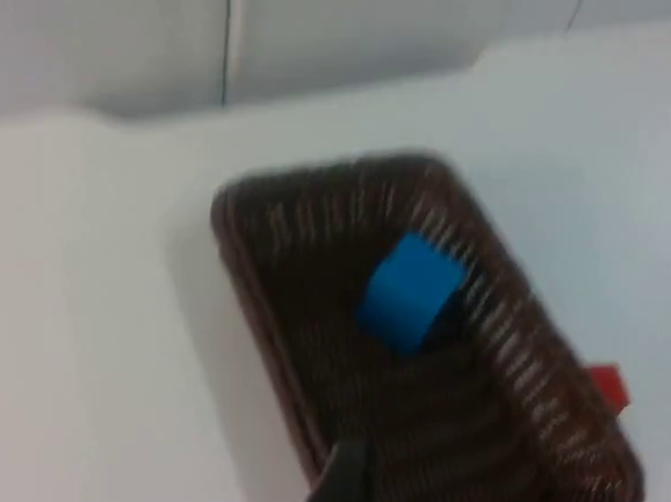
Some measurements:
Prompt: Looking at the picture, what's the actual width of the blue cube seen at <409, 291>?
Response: roughly 5.0 cm

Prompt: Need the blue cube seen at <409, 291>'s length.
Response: roughly 7.2 cm

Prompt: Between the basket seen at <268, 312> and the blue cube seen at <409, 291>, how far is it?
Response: roughly 9.3 cm

